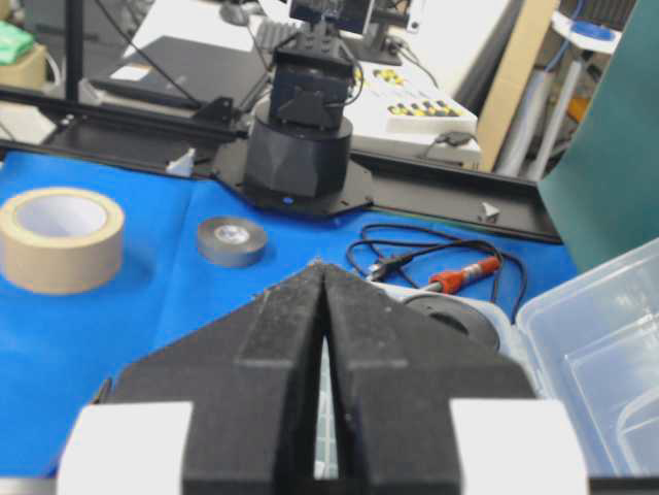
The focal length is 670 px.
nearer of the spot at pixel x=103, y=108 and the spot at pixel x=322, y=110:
the spot at pixel x=322, y=110
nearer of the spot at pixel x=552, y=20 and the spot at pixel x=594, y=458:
the spot at pixel x=594, y=458
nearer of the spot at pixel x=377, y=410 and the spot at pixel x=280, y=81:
the spot at pixel x=377, y=410
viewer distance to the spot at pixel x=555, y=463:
7.9 cm
